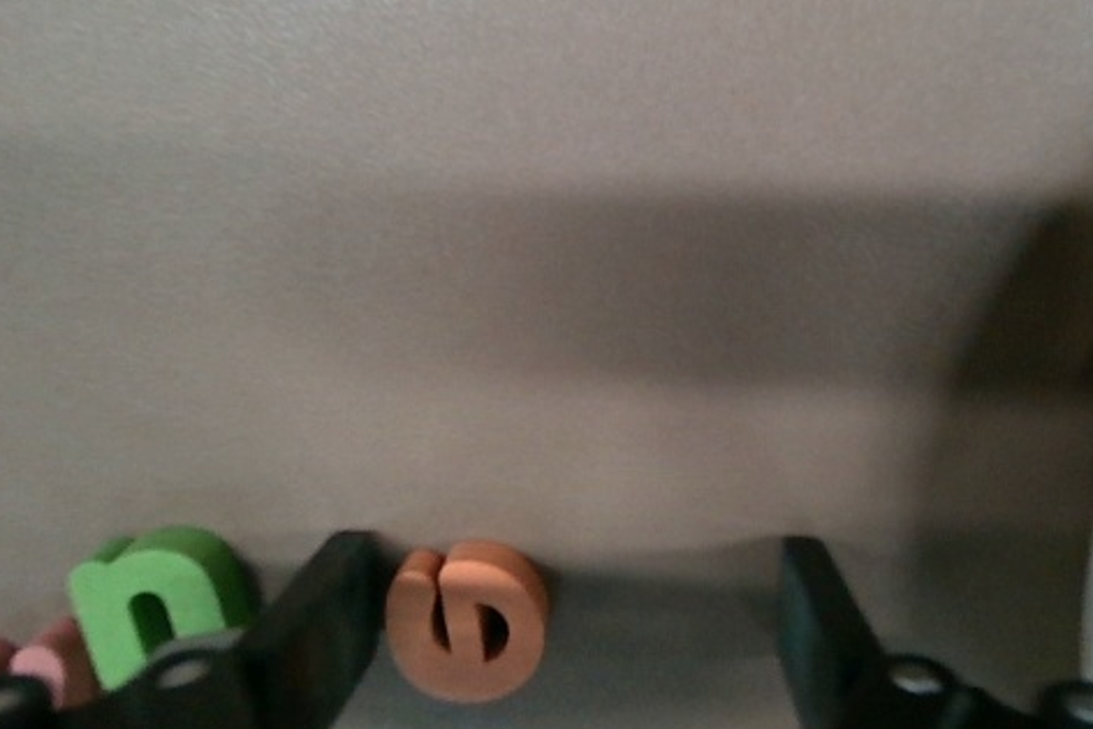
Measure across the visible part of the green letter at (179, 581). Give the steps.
Actual span ≈ 2.6 cm
Endpoints: (82, 629), (232, 556)
Span in the image = √((232 − 82)² + (629 − 556)²) = 167 px
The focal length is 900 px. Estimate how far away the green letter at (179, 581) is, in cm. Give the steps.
Distance from the camera = focal length × actual span / span in the image = 900 × 2.6 / 167 = 14.0 cm
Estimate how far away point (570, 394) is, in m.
0.14
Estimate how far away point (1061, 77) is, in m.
0.13
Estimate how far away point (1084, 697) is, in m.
0.10
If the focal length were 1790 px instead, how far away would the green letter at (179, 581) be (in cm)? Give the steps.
Distance from the camera = focal length × actual span / span in the image = 1790 × 2.6 / 167 = 27.9 cm
